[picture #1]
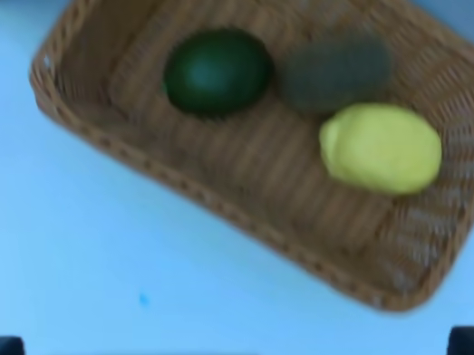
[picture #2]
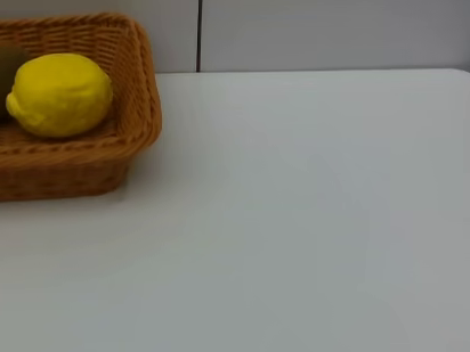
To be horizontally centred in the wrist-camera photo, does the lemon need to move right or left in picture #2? right
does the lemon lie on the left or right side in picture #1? right
